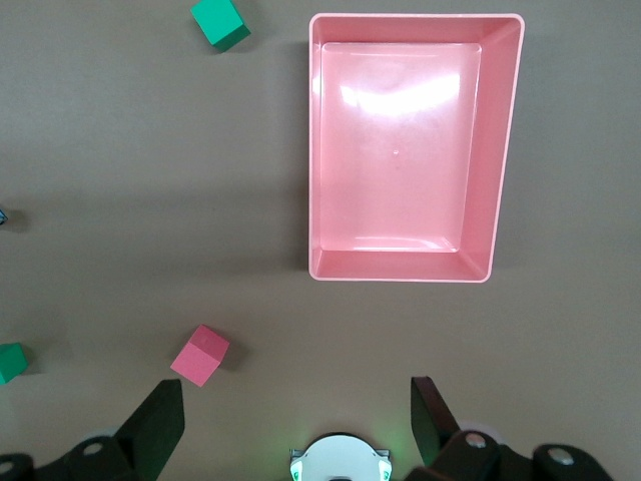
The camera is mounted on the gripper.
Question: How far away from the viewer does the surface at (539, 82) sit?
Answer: approximately 53 cm

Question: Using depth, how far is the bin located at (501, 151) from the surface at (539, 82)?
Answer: approximately 14 cm

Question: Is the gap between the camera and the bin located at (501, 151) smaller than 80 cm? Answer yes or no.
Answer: yes

